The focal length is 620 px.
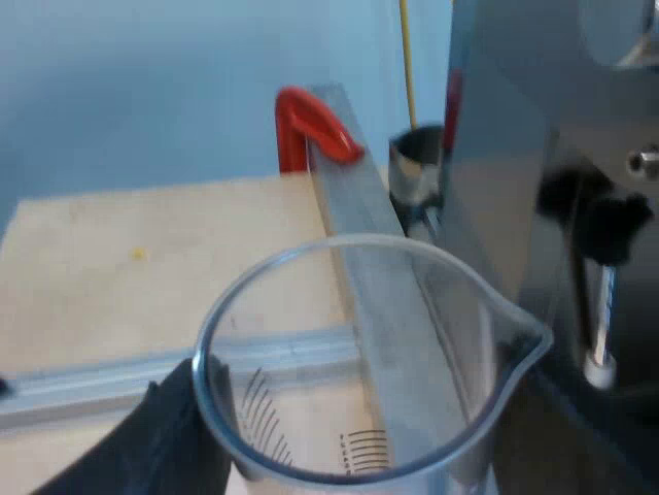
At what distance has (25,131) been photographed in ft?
3.388

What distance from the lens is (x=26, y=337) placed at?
1.499 ft

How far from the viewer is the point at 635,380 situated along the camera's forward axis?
30.9cm

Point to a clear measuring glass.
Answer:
[371,361]

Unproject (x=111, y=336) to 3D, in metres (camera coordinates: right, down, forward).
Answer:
(-0.163, 0.053, 0.454)

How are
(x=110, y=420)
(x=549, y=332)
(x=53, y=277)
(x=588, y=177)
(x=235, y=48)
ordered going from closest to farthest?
1. (x=588, y=177)
2. (x=549, y=332)
3. (x=110, y=420)
4. (x=53, y=277)
5. (x=235, y=48)

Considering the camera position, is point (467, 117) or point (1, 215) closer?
point (467, 117)

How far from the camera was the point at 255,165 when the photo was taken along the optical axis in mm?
1138

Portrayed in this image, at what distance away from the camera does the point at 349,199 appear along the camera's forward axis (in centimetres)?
49.8

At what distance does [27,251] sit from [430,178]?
0.348 metres

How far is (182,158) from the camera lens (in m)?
1.106

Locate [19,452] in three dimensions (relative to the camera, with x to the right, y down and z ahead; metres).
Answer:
(-0.190, 0.113, 0.376)

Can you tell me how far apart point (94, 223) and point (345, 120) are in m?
0.251

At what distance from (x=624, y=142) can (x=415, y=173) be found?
0.272 meters

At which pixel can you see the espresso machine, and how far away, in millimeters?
(515,155), 280 millimeters

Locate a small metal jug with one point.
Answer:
(417, 165)

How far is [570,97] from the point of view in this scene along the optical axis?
226mm

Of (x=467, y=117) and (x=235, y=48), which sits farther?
(x=235, y=48)

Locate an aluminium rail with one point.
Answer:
(371, 248)

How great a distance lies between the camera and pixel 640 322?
0.285 meters

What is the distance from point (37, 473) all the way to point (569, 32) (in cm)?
36.0

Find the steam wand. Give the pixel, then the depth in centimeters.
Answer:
(602, 309), 27.6 centimeters
